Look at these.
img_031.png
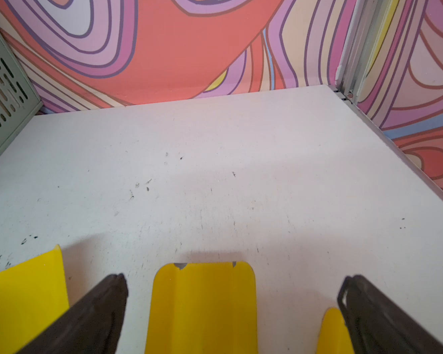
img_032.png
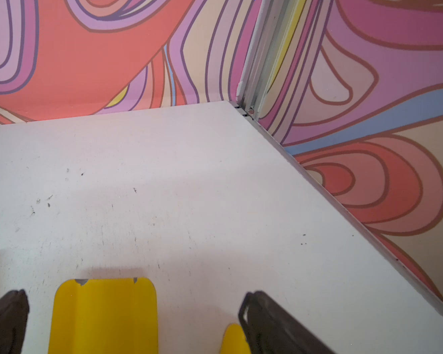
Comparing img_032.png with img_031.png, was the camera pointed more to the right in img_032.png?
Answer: yes
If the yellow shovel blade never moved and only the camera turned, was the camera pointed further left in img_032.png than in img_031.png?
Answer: no
